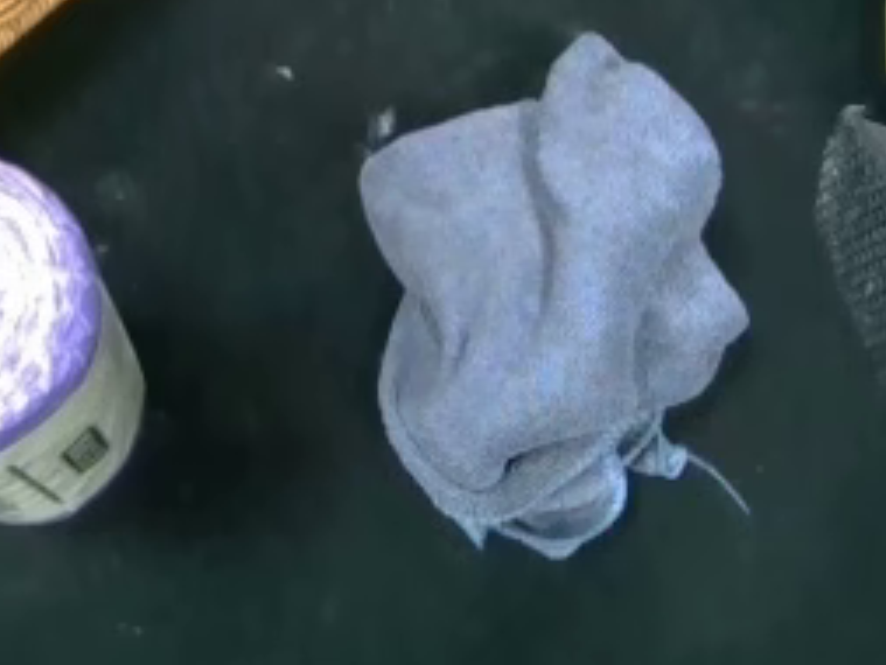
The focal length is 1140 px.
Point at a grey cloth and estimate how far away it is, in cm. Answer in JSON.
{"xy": [569, 320], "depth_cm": 26.9}
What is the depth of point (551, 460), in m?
0.285
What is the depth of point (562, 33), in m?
0.364
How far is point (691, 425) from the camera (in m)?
0.322
